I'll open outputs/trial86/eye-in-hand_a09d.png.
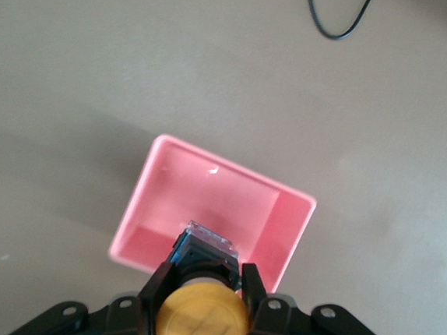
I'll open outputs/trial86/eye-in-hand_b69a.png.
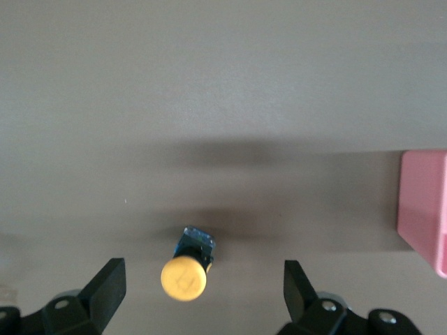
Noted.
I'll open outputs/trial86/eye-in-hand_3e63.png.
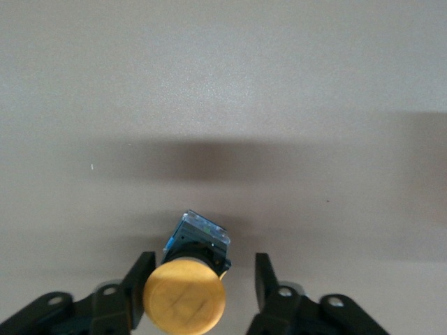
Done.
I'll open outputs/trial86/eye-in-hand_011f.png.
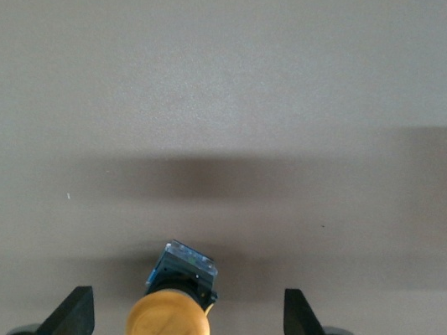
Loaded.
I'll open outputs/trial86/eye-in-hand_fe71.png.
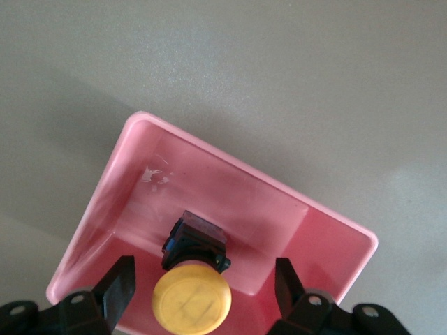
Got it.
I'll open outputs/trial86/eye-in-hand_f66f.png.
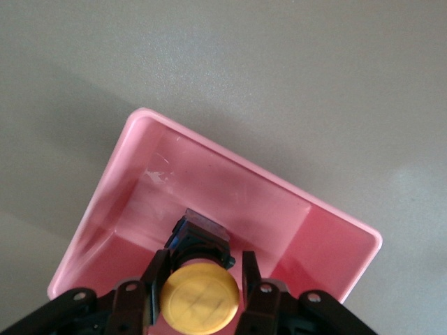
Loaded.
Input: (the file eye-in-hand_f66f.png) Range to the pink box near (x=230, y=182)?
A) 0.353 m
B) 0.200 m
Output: B) 0.200 m
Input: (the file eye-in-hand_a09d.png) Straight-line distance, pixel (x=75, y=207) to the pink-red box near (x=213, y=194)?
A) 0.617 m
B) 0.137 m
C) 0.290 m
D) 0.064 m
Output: B) 0.137 m
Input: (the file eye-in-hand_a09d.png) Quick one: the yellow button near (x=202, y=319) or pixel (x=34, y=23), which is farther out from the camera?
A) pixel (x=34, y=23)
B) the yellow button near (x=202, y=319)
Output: A) pixel (x=34, y=23)
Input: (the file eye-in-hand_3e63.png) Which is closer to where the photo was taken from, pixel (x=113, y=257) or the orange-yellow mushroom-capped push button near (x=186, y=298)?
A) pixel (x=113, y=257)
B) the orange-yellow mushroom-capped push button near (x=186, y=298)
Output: B) the orange-yellow mushroom-capped push button near (x=186, y=298)
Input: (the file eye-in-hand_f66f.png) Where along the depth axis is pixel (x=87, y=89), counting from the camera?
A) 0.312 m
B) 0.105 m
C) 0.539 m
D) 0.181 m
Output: D) 0.181 m
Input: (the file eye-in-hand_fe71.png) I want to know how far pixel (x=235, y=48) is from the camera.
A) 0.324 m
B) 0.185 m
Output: B) 0.185 m
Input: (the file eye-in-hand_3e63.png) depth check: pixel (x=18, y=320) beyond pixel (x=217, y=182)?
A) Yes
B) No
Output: B) No
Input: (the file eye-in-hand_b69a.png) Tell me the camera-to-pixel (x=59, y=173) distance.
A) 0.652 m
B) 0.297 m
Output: B) 0.297 m
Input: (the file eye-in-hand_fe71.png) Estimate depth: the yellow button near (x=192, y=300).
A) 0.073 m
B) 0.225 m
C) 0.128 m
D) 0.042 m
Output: C) 0.128 m
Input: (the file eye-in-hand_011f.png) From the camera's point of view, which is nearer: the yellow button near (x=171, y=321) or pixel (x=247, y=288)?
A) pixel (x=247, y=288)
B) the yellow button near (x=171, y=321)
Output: B) the yellow button near (x=171, y=321)
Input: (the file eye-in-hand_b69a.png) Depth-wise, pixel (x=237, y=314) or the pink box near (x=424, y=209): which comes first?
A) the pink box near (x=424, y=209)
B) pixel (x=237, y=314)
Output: A) the pink box near (x=424, y=209)
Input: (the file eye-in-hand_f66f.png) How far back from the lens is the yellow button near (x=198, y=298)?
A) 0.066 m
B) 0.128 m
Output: B) 0.128 m
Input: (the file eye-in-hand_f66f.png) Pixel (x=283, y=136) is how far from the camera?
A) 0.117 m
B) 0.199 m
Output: B) 0.199 m
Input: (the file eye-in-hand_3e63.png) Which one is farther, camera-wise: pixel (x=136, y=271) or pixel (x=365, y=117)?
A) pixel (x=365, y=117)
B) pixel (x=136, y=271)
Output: A) pixel (x=365, y=117)
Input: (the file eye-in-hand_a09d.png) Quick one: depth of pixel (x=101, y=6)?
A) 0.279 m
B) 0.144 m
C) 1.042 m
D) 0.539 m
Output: A) 0.279 m
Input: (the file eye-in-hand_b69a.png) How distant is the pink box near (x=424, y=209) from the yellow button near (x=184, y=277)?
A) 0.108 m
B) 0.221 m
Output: B) 0.221 m
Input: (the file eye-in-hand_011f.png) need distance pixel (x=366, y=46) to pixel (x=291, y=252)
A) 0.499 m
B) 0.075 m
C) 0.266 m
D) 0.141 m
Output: D) 0.141 m
